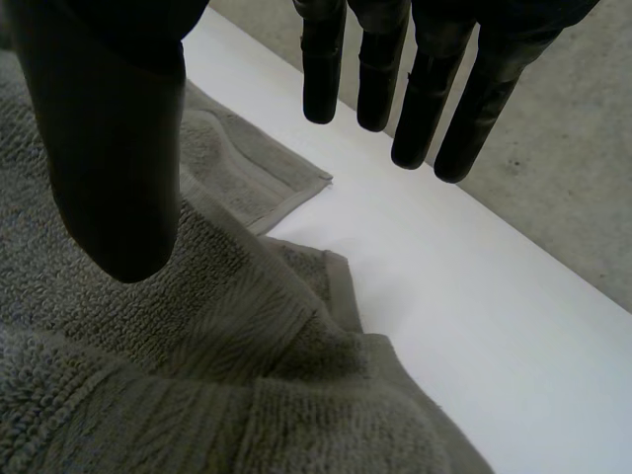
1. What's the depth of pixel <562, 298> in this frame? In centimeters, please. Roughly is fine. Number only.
47
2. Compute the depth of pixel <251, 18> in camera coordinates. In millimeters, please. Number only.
770
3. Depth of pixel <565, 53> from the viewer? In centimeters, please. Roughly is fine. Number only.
51
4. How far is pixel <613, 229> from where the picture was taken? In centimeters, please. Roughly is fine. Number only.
52
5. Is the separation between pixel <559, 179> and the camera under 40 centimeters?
no
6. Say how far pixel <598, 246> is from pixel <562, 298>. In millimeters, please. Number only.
131
